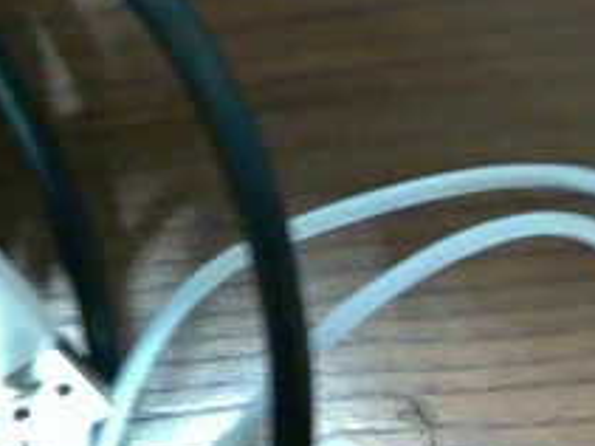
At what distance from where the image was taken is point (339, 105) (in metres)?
0.12

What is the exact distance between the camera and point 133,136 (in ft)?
0.40

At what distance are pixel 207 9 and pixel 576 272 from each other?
0.206 ft

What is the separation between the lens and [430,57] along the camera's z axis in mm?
124

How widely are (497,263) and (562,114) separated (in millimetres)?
22

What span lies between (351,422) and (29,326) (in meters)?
0.05

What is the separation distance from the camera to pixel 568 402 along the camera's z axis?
137 millimetres

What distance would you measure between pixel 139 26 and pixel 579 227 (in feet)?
0.22

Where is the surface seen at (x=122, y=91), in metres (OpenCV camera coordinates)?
(-0.024, -0.018, 0.121)

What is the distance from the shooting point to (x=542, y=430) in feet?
0.45

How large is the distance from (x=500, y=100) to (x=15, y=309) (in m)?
0.07

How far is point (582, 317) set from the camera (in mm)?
134

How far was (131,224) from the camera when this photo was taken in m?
0.12

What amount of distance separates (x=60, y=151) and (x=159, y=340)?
2.9 centimetres

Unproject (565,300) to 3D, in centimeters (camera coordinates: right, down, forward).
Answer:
(3.7, 1.1, 13.3)

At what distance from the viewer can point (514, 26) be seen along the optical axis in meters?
0.12

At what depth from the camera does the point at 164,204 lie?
0.12 meters

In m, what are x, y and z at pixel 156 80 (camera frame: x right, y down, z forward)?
(-0.019, -0.019, 0.121)
